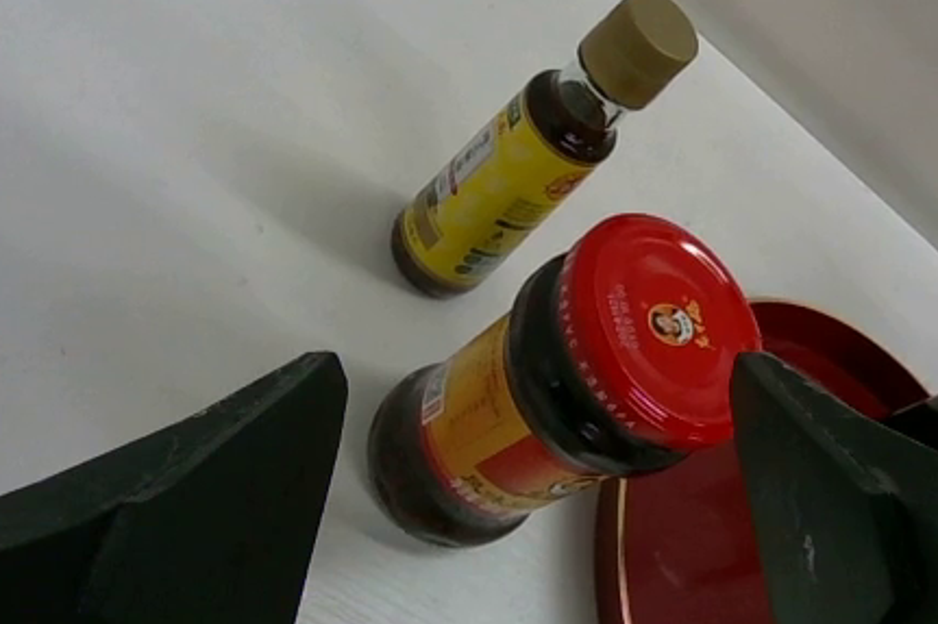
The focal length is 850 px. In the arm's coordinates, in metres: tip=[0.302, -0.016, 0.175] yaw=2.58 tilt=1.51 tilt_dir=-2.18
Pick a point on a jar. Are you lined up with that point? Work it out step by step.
Jar: at (577, 364)
Going straight down, the gripper lands at: (230, 581)
Gap right in the picture ≈ 0.036 m
Gap up in the picture ≈ 0.030 m
Picture right, in the arm's axes = (cos(yaw), sin(yaw)) = (cos(2.58), sin(2.58)) = (-0.846, 0.533)
Picture up, in the arm's axes = (-sin(yaw), cos(yaw)) = (-0.533, -0.846)
Move = gap right × picture right + gap up × picture up = 0.036 × (-0.846, 0.533) + 0.030 × (-0.533, -0.846) = (-0.046, -0.006) m
New position = tip + move = (0.302, -0.016) + (-0.046, -0.006) = (0.256, -0.022) m
Length of the move = √((-0.046)² + (-0.006)²) = 0.046 m
Lined up (within 0.02 m)? 0.046 ≥ 0.02, so no
